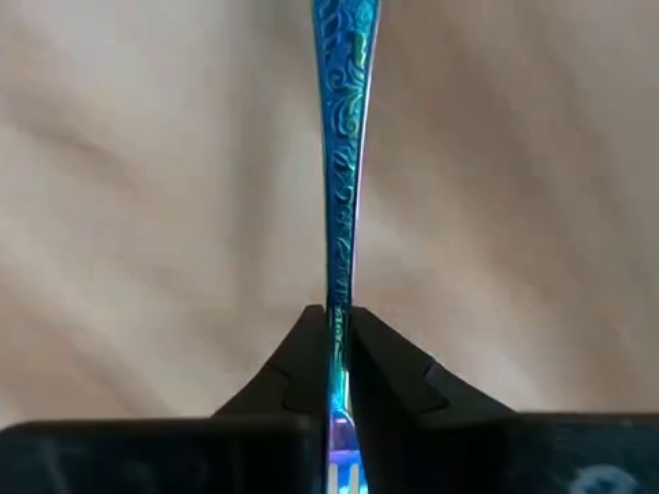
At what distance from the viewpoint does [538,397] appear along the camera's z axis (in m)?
0.14

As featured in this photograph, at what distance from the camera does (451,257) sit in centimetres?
11.7

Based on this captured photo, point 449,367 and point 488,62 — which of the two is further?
point 449,367

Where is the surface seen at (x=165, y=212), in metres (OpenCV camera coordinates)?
(-0.041, -0.009, 0.109)

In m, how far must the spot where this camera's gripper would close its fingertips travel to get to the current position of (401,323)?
0.02

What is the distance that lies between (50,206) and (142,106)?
0.120 ft

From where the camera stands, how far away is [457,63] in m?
0.10

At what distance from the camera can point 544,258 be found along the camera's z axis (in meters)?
0.12

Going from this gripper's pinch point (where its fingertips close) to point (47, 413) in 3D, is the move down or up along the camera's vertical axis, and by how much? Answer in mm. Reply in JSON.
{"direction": "down", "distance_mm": 35}

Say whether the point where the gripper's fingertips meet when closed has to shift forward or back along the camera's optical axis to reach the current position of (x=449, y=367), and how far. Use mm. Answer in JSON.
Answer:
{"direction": "forward", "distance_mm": 21}

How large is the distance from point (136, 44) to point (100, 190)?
0.04m

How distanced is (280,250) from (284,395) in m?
0.06

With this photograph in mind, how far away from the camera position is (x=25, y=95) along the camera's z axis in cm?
9.7

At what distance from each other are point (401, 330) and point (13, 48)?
11.7 cm

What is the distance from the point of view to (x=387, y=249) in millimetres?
115

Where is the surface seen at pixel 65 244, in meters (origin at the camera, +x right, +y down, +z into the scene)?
(-0.070, -0.001, 0.112)

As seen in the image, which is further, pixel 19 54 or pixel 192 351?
pixel 192 351

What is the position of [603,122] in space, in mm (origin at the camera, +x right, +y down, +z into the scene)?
(62, -28, 104)

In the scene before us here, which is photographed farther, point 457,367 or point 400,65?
point 457,367

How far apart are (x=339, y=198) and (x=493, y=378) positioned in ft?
0.26

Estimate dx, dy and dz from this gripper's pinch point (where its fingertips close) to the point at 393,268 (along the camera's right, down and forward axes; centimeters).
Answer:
(1.3, -1.3, 0.8)

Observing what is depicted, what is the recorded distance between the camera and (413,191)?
109 millimetres

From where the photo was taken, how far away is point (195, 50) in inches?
3.73

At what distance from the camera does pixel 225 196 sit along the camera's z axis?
4.26 inches

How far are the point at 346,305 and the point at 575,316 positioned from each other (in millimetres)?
69
